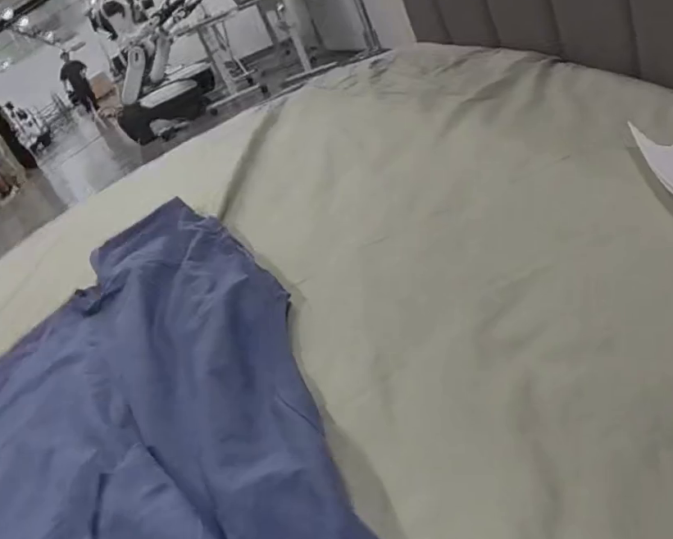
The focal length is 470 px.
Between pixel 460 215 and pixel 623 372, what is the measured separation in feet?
0.620

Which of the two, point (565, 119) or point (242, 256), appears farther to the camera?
point (565, 119)

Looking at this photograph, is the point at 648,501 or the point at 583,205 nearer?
the point at 648,501

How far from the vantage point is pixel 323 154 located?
570mm

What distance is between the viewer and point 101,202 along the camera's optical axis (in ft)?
2.676

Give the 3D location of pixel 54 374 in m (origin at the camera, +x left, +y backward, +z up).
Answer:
(0.249, -0.355, -0.080)

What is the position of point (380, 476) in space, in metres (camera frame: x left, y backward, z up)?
(-0.022, -0.197, -0.093)

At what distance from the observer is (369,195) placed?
17.20 inches

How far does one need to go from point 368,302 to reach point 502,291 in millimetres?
87

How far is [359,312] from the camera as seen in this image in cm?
30.2

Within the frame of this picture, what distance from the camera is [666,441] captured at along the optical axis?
16.7 centimetres

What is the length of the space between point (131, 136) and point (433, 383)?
13.713ft

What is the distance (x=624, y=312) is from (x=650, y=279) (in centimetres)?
3.9

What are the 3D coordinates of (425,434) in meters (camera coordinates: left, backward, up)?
(-0.043, -0.210, -0.077)

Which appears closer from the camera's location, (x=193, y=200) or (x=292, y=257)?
(x=292, y=257)

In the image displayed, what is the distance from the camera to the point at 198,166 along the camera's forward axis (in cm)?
73.1

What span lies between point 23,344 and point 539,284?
49.6cm

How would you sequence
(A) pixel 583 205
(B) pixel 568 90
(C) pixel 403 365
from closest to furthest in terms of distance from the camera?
(C) pixel 403 365
(A) pixel 583 205
(B) pixel 568 90

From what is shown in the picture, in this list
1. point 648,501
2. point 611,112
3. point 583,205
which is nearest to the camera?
point 648,501

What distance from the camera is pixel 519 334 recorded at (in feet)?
0.805

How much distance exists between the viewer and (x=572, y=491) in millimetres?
164

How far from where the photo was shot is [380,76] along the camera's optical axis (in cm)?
83.3

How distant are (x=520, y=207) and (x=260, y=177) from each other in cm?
33.0
